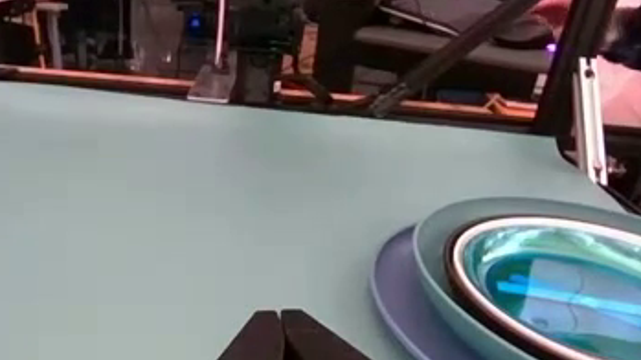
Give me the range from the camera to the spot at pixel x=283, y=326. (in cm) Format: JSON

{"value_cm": 9.5}

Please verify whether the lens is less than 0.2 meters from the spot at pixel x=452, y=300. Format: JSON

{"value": false}

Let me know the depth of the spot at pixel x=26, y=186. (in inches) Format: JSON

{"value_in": 19.3}

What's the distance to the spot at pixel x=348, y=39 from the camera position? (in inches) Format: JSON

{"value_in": 45.4}

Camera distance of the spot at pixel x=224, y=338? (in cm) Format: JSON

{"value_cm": 35.0}

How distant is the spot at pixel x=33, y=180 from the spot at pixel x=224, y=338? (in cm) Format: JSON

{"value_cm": 26.6}

